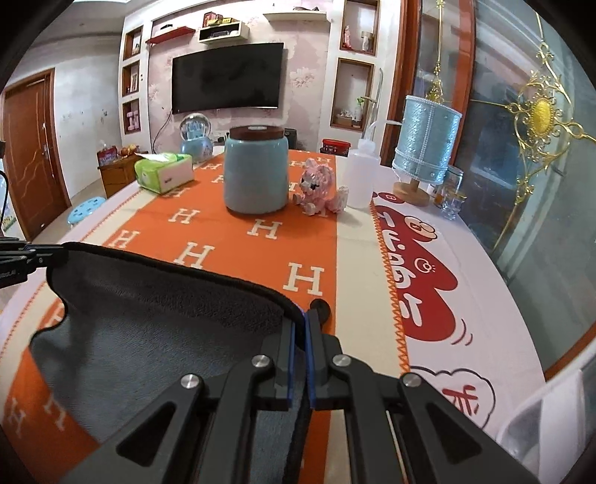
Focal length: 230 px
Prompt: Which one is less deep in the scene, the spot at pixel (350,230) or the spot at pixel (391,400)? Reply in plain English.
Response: The spot at pixel (391,400) is closer.

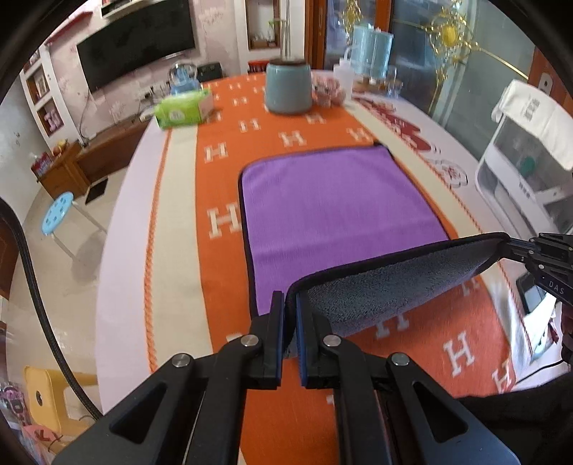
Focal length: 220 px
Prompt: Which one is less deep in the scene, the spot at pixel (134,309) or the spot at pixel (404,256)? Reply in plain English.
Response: The spot at pixel (404,256) is closer.

